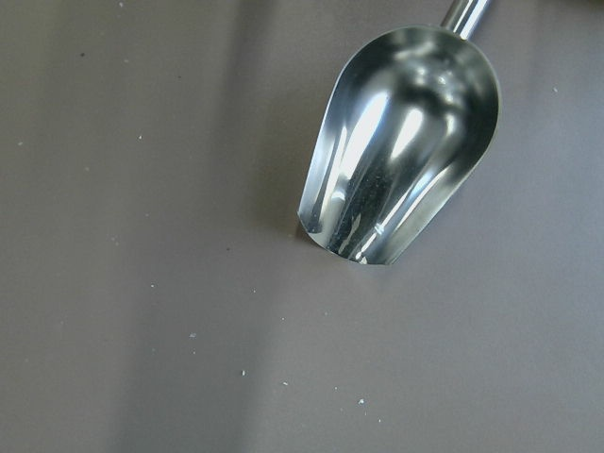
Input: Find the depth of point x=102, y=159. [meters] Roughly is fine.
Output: Somewhere near 0.30 meters.
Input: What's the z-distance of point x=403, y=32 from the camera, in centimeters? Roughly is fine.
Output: 26 centimeters, roughly.
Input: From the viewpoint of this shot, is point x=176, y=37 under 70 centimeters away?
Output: yes
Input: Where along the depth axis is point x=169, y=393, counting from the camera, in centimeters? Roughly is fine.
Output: The depth is 30 centimeters.
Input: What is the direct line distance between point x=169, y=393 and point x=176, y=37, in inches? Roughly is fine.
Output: Roughly 10 inches.
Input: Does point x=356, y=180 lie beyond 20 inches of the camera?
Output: no
